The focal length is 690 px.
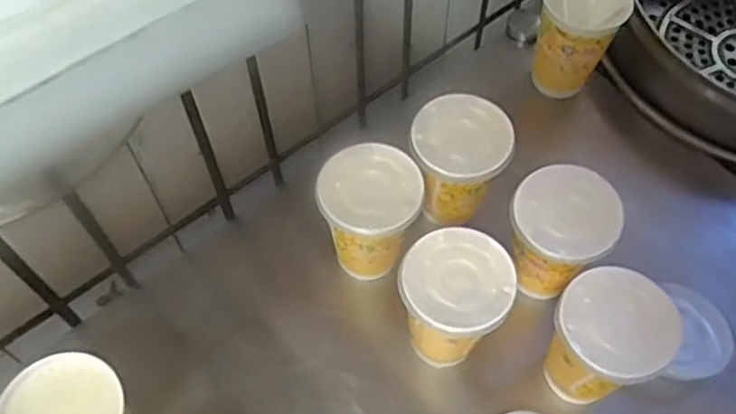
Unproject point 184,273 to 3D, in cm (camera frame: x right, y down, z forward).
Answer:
(-18.0, 6.5, 68.1)

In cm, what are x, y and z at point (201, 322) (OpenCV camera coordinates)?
(-16.7, 11.6, 69.4)

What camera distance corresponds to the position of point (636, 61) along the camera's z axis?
0.656 meters

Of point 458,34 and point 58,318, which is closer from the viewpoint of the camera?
point 58,318

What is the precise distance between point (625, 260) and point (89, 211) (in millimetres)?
464

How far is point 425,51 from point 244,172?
0.768 feet

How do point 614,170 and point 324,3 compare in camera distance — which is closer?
point 324,3

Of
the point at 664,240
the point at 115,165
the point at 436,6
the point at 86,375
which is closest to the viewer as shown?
the point at 86,375

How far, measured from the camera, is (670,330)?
459 mm

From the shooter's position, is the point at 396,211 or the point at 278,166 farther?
the point at 278,166

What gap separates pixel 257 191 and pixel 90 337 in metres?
0.209

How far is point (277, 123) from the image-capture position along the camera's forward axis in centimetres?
65.0

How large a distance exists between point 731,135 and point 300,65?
39.3 cm

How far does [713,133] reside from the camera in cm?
63.7

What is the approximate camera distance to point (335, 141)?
0.739 m

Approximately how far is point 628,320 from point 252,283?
15.20 inches

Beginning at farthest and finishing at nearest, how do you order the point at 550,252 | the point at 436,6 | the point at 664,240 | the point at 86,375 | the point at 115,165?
the point at 436,6 > the point at 664,240 > the point at 115,165 > the point at 550,252 > the point at 86,375

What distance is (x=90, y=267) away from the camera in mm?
613

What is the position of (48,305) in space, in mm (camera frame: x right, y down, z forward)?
(-279, 86, 605)

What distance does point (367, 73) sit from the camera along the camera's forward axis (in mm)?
699

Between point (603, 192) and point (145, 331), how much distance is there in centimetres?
44.3

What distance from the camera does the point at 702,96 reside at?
24.81 inches

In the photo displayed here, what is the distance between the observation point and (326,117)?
70.3cm
